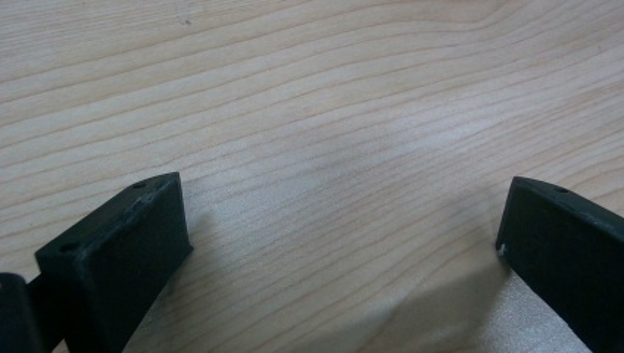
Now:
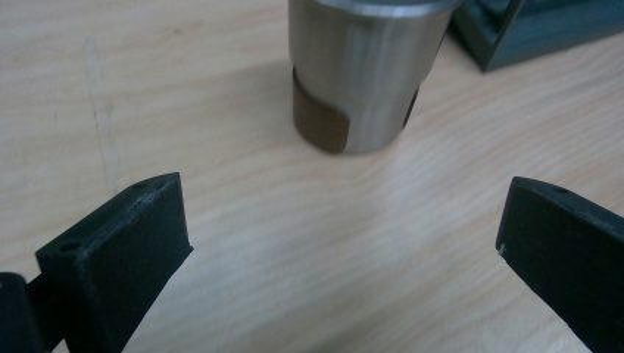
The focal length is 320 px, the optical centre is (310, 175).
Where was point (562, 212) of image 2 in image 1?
on the gripper
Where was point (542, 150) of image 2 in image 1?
out of view
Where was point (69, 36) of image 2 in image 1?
out of view
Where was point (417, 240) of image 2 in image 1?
[553, 95]
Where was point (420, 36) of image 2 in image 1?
out of view
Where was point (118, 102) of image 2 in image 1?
out of view
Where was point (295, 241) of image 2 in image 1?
[402, 85]
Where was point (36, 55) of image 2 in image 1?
out of view
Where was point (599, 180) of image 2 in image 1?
out of view
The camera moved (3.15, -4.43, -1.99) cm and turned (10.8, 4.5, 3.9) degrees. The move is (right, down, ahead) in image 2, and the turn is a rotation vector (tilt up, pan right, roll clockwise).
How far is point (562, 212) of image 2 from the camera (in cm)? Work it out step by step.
In image 1: it moves with the camera, so can't triangulate
Depth by eye ≈ 6.7 cm
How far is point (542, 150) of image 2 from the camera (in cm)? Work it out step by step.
In image 1: out of view, so can't triangulate
Depth by eye ≈ 18.6 cm
